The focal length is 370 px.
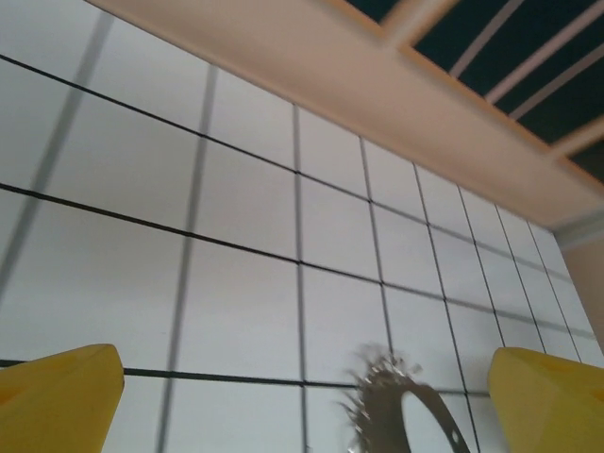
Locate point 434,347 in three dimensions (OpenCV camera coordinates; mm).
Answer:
(138, 122, 381)

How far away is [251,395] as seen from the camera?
25.4 cm

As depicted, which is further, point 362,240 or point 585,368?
point 362,240

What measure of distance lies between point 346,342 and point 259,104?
0.254 metres

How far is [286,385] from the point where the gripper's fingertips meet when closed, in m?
0.196

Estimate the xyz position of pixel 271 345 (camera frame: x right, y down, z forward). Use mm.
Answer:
(-22, 88, 279)

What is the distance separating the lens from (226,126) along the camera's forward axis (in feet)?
1.158

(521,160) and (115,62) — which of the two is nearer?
(115,62)

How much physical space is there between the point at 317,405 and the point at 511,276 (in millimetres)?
407

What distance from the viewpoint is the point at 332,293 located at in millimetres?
336

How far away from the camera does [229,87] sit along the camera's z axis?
38.0cm

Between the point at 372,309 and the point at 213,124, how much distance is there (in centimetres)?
22.8

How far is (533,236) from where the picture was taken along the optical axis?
66.0 centimetres

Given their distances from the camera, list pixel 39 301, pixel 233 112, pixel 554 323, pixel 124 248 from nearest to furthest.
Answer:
pixel 39 301
pixel 124 248
pixel 233 112
pixel 554 323

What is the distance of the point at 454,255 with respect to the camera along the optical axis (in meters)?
0.481

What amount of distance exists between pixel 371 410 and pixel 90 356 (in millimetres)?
272

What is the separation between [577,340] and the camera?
57.4cm

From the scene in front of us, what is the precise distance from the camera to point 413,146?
0.534 metres

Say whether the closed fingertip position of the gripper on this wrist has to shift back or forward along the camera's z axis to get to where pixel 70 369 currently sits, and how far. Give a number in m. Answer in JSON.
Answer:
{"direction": "back", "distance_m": 0.018}

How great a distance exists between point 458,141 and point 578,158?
21.6cm

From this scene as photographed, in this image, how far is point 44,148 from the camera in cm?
24.9

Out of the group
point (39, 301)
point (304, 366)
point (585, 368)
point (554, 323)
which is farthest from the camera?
point (554, 323)

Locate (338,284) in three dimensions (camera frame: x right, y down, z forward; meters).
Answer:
(0.035, 0.051, 0.344)

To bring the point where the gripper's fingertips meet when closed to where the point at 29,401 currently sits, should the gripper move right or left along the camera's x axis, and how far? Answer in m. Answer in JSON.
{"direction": "left", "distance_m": 0.049}

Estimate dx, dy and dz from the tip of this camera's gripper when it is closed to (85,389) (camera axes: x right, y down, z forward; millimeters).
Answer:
(-48, 1, -14)

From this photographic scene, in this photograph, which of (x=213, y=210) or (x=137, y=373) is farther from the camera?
(x=213, y=210)

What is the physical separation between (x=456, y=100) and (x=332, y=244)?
264 mm
